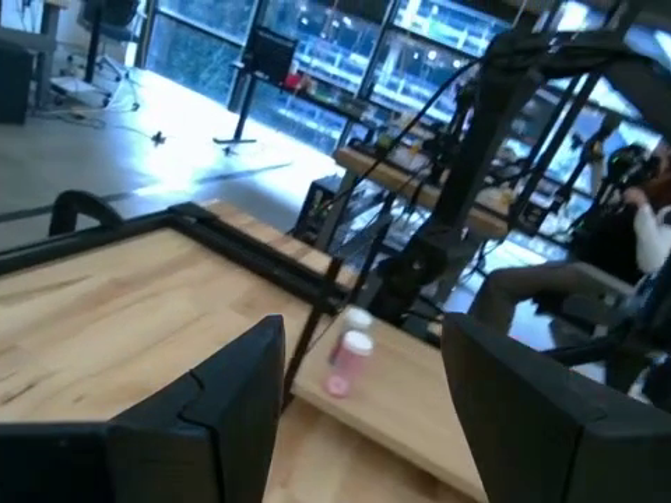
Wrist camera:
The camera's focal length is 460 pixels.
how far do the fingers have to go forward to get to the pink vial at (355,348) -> About 25.5 cm.
